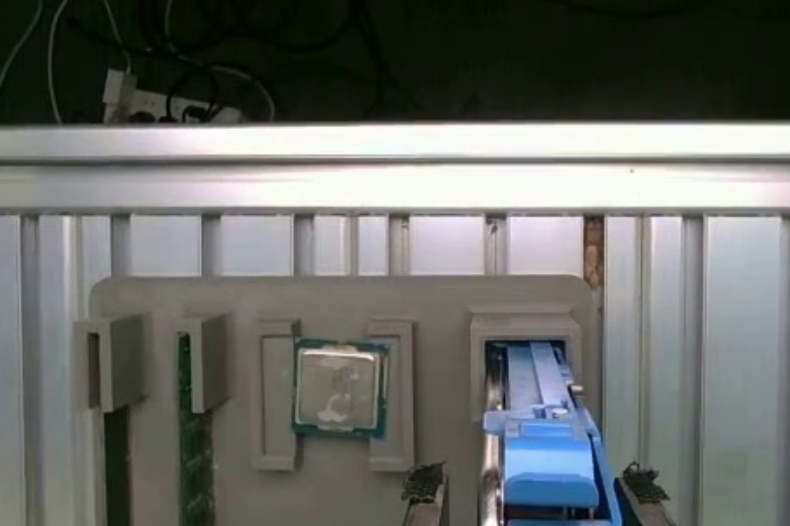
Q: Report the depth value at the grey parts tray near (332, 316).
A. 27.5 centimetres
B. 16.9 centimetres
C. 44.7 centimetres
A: A
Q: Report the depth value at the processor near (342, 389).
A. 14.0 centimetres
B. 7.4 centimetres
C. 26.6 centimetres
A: C
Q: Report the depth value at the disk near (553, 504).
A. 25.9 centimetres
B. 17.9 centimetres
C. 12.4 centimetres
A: C
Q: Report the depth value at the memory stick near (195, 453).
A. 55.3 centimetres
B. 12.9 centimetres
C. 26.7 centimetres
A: C
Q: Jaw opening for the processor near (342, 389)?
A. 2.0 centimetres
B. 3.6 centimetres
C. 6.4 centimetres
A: B
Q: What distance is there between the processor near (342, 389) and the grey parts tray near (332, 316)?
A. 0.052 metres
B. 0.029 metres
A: B
